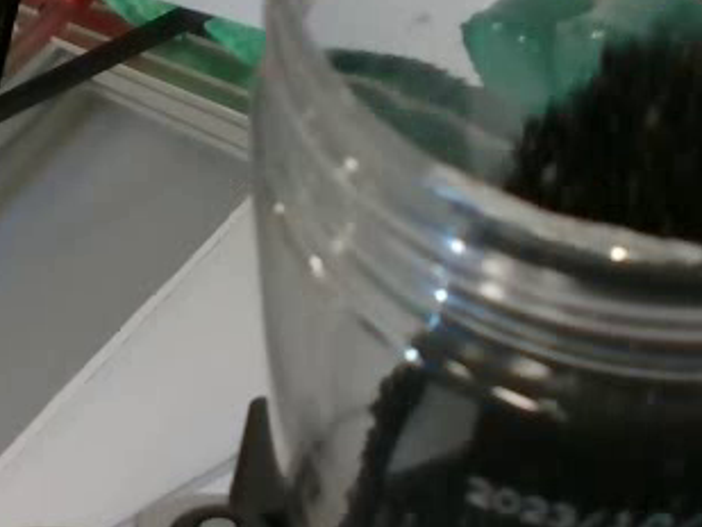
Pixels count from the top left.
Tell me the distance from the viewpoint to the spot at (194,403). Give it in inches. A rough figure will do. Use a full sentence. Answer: Measured from the camera, the spot at (194,403) is 34 inches away.
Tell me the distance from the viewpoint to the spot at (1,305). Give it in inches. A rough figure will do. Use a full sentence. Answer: Measured from the camera, the spot at (1,305) is 40 inches away.
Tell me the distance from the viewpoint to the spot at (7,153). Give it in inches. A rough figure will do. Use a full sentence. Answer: Measured from the camera, the spot at (7,153) is 45 inches away.
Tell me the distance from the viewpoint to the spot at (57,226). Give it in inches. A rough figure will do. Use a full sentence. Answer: Measured from the camera, the spot at (57,226) is 42 inches away.
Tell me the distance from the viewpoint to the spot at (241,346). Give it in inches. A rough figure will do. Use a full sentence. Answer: Measured from the camera, the spot at (241,346) is 35 inches away.
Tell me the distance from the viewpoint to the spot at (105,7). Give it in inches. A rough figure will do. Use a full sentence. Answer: Measured from the camera, the spot at (105,7) is 43 inches away.
